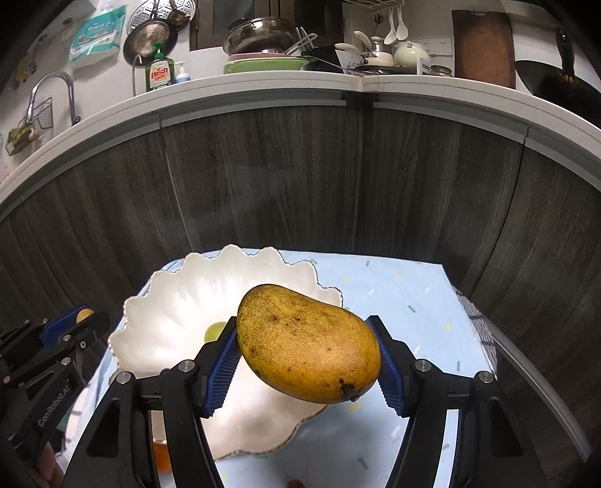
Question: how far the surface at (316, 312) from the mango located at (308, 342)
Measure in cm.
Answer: I get 1.6cm.

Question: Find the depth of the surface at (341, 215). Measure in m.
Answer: Roughly 0.620m.

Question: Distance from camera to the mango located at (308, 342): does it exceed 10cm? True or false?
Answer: False

